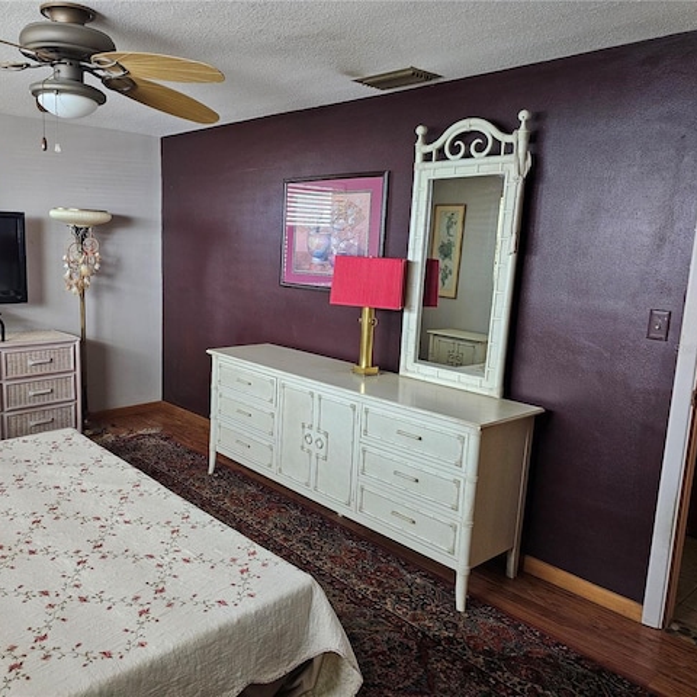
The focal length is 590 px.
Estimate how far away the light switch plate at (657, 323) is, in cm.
229.5
